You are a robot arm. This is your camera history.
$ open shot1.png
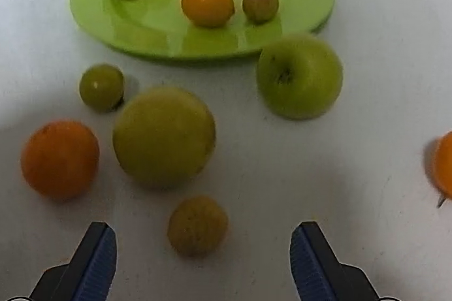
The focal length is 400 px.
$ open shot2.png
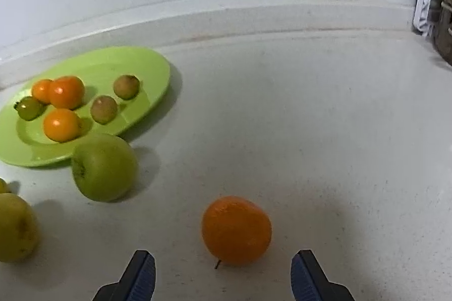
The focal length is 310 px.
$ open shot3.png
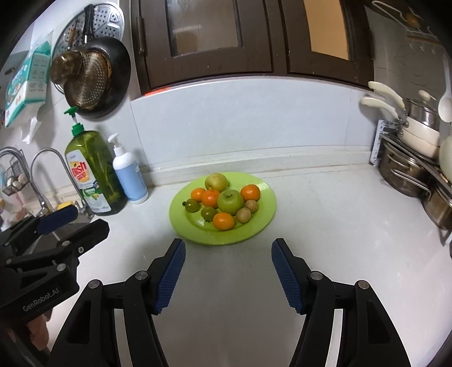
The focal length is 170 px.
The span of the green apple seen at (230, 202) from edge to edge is 1.9 in.
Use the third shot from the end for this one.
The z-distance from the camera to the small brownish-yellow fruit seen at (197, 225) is 6.6 in.
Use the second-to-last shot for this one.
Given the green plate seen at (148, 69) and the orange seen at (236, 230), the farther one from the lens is the green plate.
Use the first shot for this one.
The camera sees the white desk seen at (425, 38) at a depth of 11.4 in.
